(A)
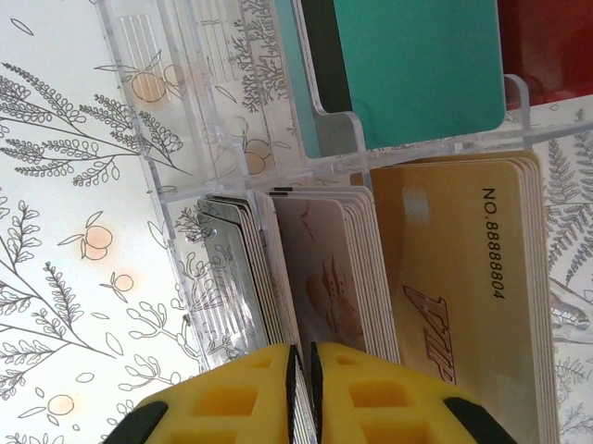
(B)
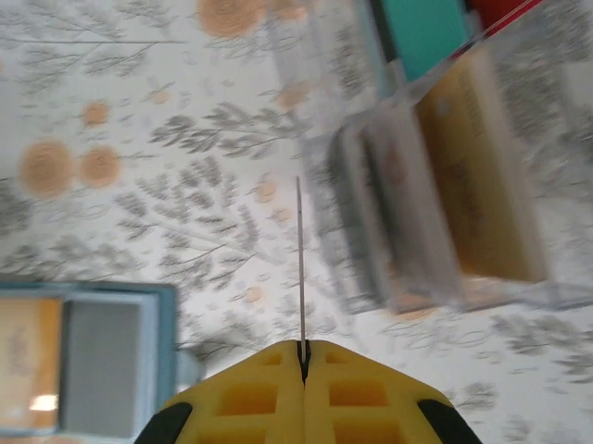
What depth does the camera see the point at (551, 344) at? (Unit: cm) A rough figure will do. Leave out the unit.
21
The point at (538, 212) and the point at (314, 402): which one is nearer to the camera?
point at (314, 402)
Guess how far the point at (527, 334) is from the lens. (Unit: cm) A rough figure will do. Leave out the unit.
21
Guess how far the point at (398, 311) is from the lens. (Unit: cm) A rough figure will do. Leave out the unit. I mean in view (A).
11
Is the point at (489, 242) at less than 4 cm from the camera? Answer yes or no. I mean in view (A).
no
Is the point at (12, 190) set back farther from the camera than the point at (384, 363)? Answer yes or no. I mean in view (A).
yes
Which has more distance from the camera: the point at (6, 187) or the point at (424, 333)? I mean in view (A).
point at (6, 187)
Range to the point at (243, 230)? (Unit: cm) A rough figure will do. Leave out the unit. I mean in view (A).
9
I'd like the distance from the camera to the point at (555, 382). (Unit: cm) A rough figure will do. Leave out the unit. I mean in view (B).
21
